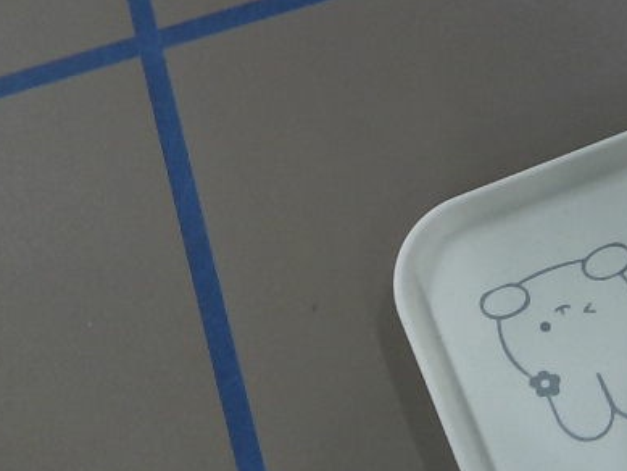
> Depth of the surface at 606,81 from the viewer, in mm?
290
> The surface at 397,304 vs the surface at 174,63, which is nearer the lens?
surface at 397,304
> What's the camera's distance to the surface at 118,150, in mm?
317
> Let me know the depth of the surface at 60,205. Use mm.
315
